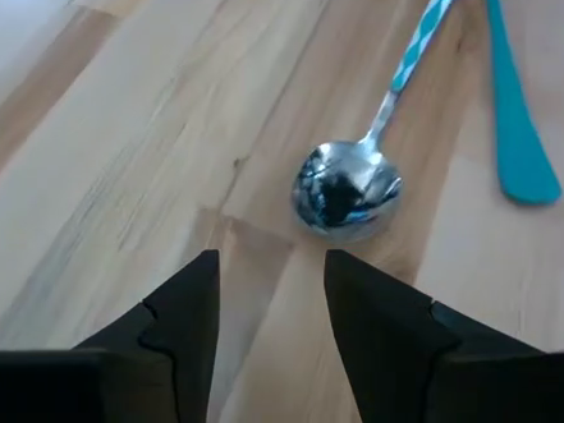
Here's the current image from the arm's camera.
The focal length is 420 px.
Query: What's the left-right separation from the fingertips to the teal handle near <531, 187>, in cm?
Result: 10.1 to the right
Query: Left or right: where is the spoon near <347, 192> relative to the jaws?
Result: right
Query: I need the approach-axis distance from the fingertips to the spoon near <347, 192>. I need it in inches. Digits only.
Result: 1.5
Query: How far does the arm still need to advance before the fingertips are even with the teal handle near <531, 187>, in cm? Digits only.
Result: 5.1
